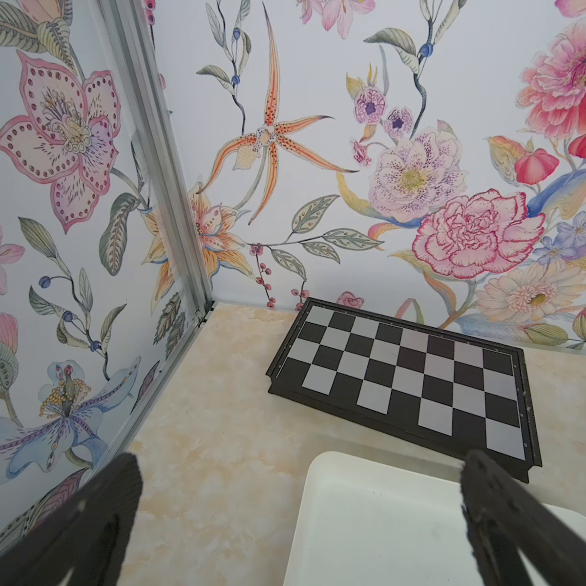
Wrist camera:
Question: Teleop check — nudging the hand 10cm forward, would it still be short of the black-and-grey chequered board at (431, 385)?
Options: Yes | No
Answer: Yes

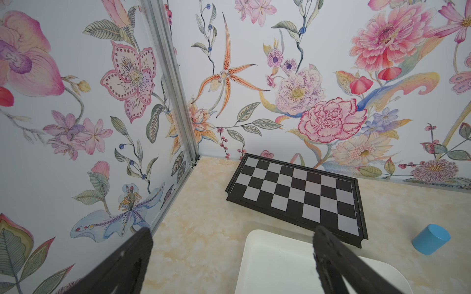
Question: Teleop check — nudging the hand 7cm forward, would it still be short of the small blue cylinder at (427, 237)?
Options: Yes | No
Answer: Yes

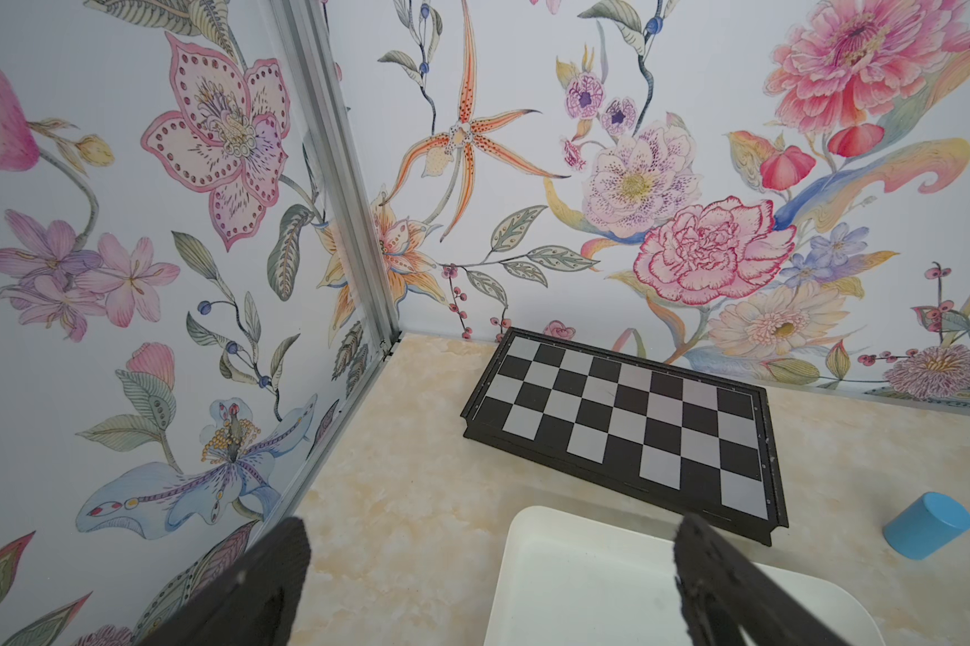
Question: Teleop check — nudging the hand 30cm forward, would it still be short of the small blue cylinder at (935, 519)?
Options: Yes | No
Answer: No

